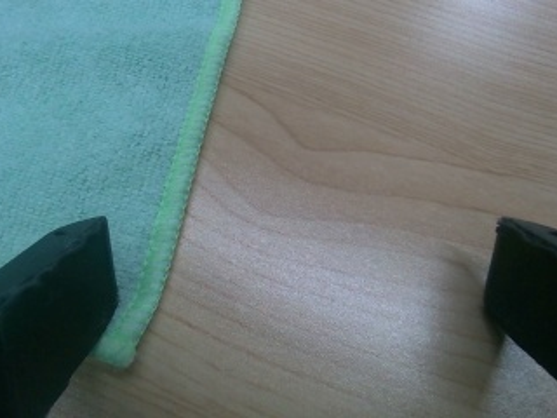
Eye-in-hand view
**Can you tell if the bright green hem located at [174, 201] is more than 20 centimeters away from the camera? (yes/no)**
No.

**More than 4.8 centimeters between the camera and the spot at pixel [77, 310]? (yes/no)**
Yes.

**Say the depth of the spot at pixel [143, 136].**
11.5 centimeters from the camera.

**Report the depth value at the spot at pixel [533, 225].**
Somewhere near 8.0 centimeters.

